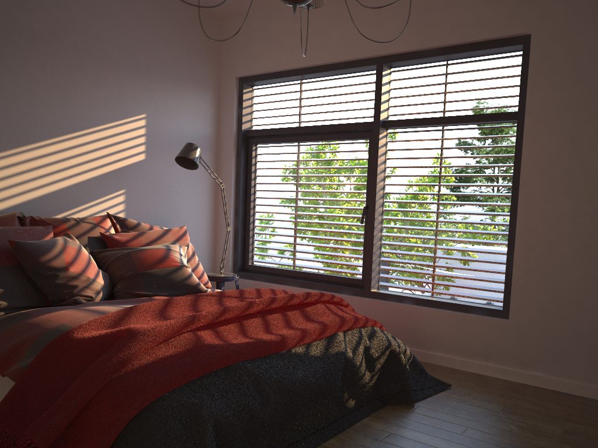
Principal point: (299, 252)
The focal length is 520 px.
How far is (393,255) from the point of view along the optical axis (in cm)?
425

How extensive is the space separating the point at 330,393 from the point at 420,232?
1.91 meters

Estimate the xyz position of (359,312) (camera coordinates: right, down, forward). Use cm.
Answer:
(50, 50, 427)

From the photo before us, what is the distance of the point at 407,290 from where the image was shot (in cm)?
419

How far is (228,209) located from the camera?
5.06 metres

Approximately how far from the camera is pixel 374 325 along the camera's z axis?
323 centimetres

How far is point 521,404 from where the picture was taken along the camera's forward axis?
3.13 metres

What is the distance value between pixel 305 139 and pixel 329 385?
8.78 ft

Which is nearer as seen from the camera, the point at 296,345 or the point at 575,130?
the point at 296,345

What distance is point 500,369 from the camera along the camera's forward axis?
362 centimetres

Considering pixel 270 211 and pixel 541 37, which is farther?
pixel 270 211

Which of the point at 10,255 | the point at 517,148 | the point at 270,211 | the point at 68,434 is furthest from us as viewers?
the point at 270,211

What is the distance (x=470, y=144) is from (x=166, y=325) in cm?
271

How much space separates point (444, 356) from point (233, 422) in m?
2.29

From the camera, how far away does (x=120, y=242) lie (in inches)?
144

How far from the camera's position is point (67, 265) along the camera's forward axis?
9.91 ft

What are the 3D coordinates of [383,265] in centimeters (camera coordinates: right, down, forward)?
(70, 11, 431)

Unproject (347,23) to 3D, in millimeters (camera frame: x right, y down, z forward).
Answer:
(396, -1865, 4200)

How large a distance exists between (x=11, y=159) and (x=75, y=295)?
125cm

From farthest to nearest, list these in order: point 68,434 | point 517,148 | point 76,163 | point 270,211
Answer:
point 270,211
point 76,163
point 517,148
point 68,434

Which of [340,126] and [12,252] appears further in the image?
[340,126]

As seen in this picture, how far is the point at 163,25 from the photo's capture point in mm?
4443

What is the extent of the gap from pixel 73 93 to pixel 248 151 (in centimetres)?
170
